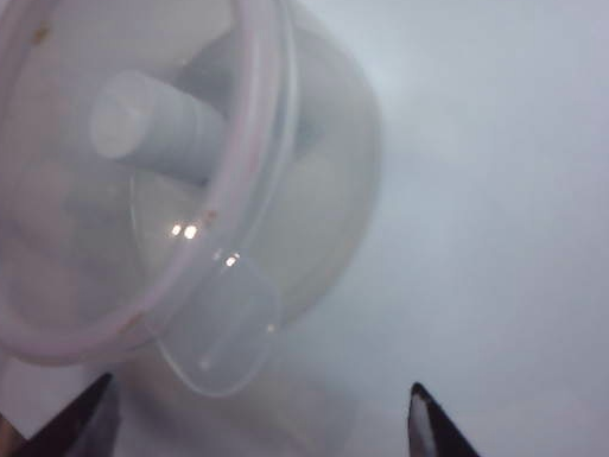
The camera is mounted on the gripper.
- the lid at (x=125, y=139) horizontal side vs hand: Left.
- approach-axis distance from the fingertips to the lid at (x=125, y=139): 10.0 cm.
